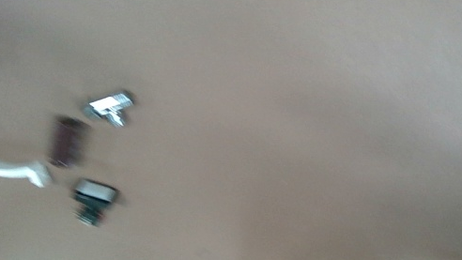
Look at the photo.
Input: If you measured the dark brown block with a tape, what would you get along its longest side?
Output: 2.6 in
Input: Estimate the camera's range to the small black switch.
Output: 19.4 in
